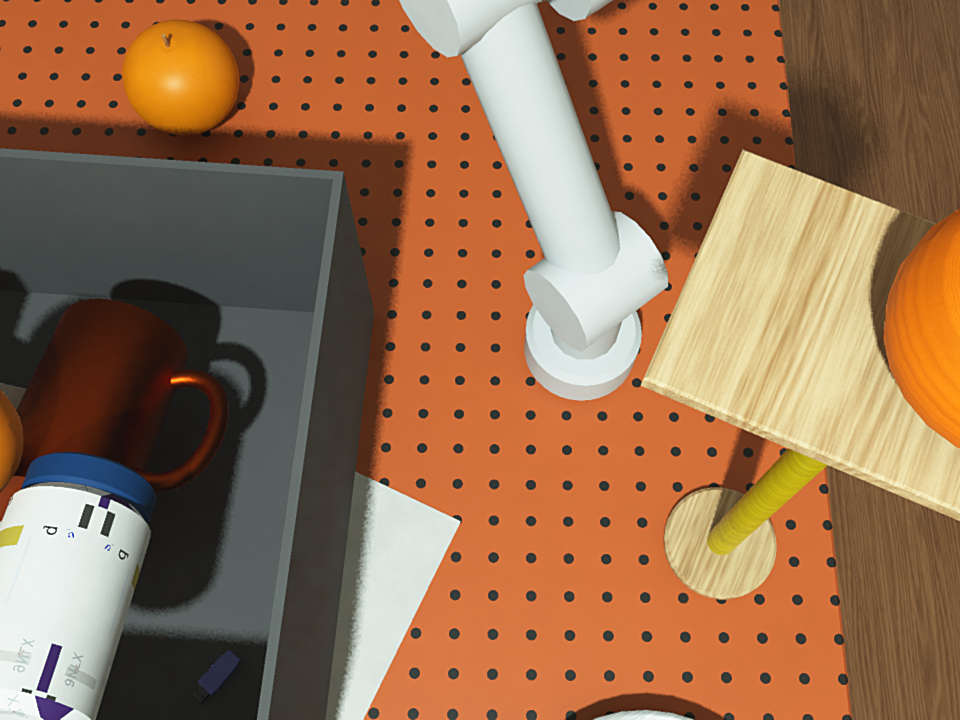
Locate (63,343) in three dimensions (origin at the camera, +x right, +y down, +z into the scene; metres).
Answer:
(-0.217, -0.009, 0.574)

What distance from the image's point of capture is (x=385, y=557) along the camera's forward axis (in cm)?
63.4

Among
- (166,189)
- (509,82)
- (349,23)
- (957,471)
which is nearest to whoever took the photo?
(957,471)

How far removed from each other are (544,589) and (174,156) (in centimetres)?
37.1

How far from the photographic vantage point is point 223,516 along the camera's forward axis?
0.639 metres

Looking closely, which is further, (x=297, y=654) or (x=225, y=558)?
(x=225, y=558)

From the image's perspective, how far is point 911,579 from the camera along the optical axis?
52.11 inches

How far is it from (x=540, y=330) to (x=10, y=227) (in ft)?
0.990

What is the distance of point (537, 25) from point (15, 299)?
15.36 inches

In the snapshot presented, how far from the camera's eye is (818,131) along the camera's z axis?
1.547 metres

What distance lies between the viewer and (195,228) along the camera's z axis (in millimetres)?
589

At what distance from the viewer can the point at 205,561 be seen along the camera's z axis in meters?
0.629

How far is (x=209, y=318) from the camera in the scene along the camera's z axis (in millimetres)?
683

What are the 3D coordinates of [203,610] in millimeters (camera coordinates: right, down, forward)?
(-156, 141, 620)

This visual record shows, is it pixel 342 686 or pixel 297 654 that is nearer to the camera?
pixel 297 654

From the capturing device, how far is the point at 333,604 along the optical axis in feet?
1.971

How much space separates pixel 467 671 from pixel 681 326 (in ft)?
1.072
